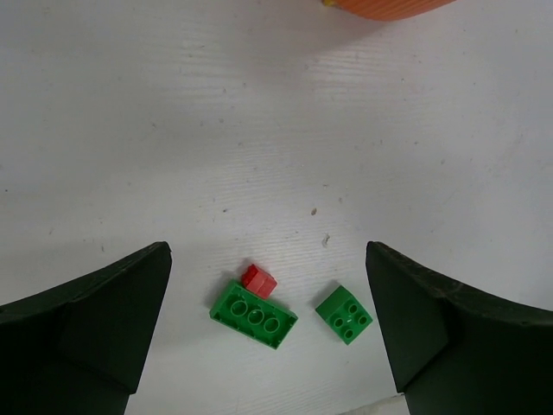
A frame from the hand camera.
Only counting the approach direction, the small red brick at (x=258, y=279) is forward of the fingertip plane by 3.8 cm.
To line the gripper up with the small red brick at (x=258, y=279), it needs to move 0.9 cm to the left.
